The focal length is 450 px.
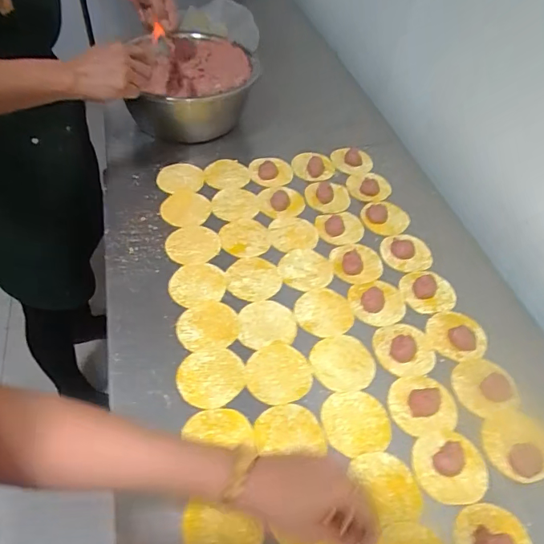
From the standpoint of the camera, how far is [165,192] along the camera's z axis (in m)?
0.79

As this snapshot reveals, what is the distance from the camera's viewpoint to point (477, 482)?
0.51 m

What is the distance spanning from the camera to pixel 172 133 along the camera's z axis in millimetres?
869

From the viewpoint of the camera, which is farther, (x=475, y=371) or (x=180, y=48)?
(x=180, y=48)

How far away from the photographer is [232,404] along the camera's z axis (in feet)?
1.80

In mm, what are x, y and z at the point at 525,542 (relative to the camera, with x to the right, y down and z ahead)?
(266, 284, 473)

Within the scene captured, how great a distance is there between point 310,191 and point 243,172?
128 mm

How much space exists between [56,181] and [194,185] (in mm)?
236

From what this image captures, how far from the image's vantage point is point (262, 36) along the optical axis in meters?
1.00

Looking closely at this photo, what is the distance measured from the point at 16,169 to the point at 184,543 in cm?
63.5

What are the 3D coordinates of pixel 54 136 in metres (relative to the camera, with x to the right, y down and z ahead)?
(-0.360, -0.223, 0.746)

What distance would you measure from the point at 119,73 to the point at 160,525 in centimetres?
58.3

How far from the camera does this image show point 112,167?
82.7 centimetres

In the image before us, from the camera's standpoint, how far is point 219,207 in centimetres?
77.3

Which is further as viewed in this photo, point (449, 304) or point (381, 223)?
point (381, 223)

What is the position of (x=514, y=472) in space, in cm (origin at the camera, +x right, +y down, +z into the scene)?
(27.8, 23.0, 51.7)

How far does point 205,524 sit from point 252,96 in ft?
2.32

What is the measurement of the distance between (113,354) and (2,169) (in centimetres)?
40.3

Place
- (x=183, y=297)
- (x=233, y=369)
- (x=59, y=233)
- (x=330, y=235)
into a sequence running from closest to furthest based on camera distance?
(x=233, y=369) → (x=183, y=297) → (x=330, y=235) → (x=59, y=233)

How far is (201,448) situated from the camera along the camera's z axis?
370mm

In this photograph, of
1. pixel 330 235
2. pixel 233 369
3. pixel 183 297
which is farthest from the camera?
pixel 330 235

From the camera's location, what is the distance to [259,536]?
1.504ft

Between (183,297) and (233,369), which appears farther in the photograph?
(183,297)
